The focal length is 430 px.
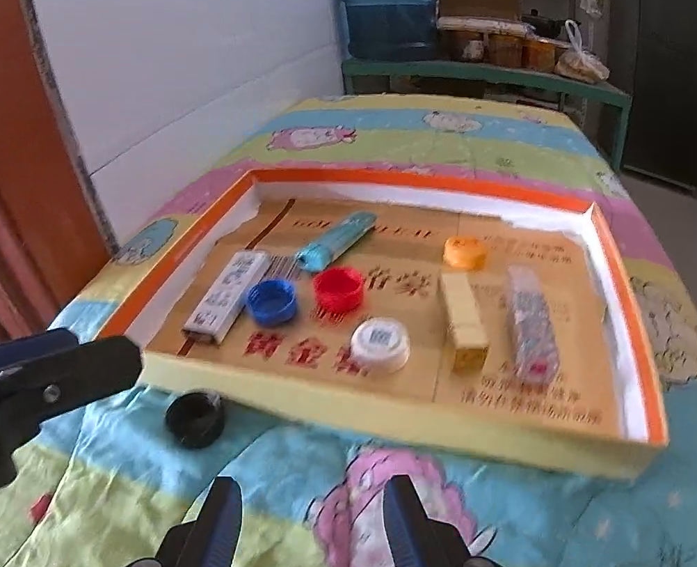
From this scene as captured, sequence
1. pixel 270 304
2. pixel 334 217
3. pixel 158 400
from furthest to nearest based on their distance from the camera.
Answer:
1. pixel 334 217
2. pixel 270 304
3. pixel 158 400

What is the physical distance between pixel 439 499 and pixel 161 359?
0.478 ft

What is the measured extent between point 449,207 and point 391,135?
0.225 m

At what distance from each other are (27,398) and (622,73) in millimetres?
2379

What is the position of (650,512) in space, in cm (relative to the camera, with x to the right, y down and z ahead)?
(14.6, 9.5, 14.2)

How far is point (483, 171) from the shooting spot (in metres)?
0.427

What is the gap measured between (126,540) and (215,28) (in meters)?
0.585

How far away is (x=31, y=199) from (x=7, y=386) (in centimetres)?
26.7

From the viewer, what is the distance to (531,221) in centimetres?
32.7

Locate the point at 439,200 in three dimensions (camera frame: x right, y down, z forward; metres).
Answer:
(0.075, -0.070, 0.344)

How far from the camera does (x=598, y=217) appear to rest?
0.285 meters

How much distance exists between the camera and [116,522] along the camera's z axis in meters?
0.154

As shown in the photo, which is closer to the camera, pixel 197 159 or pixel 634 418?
pixel 634 418

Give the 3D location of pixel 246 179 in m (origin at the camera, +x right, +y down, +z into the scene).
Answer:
(-0.087, -0.095, 0.365)

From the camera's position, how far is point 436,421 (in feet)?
0.542

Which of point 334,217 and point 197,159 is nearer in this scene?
point 334,217

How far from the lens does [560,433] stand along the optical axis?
15.0 cm

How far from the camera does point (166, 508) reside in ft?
0.530

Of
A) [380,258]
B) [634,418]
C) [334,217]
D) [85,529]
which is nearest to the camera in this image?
[85,529]

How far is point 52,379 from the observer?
98mm

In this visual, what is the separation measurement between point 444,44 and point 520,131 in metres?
0.693

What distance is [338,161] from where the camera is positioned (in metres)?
0.463

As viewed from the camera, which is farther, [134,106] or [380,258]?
[134,106]
